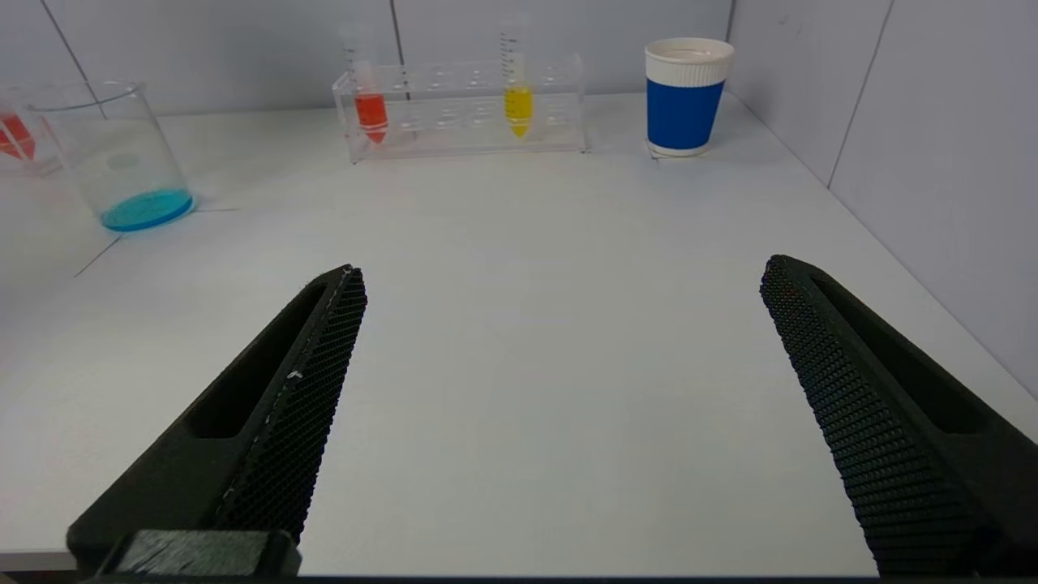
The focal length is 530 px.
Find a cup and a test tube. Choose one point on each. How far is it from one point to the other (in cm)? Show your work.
Cup: at (686, 62), depth ≈ 43.9 cm
Test tube: at (509, 45), depth ≈ 48.4 cm
Offset across the image ≈ 15.3 cm
Depth offset = 48.4 − 43.9 = 4.5 cm
Distance = √(offset across the image² + depth offset²) = √(15.3² + 4.5²) = 15.9 cm
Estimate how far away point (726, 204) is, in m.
0.427
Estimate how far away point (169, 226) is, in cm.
44.4
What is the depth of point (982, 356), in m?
0.286
